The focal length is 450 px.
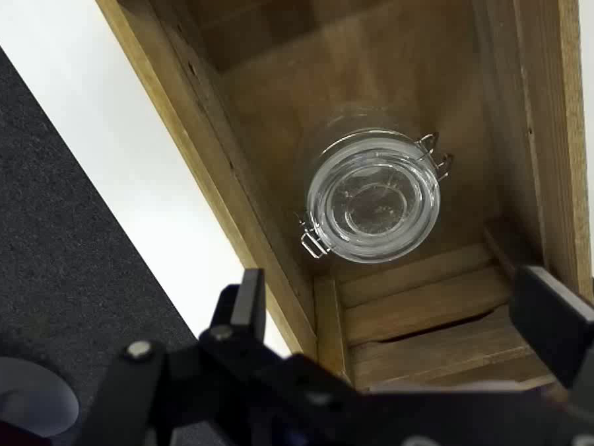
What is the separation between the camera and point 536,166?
1.050 ft

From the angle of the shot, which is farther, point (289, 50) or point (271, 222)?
point (271, 222)

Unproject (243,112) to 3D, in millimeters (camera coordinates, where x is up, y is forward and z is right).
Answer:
(95, 389, -46)

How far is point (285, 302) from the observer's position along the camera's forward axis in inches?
13.77

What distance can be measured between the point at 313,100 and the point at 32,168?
3.947ft

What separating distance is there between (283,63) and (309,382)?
1.067 feet

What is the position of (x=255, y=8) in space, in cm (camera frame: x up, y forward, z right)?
(16.5, 35.0, -3.2)

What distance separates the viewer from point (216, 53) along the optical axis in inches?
14.41

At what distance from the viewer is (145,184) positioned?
1.409ft

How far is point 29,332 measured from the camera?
5.272 feet

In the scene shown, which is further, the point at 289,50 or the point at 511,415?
the point at 289,50

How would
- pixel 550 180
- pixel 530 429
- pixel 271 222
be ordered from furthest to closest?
pixel 271 222, pixel 550 180, pixel 530 429

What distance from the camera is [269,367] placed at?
0.312ft

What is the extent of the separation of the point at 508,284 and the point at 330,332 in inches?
6.55

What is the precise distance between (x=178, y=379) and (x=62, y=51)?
1.173 feet

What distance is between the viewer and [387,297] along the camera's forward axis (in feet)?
1.478

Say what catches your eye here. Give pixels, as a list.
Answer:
- clear clip-top glass jar (373, 198)

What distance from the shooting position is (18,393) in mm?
1736
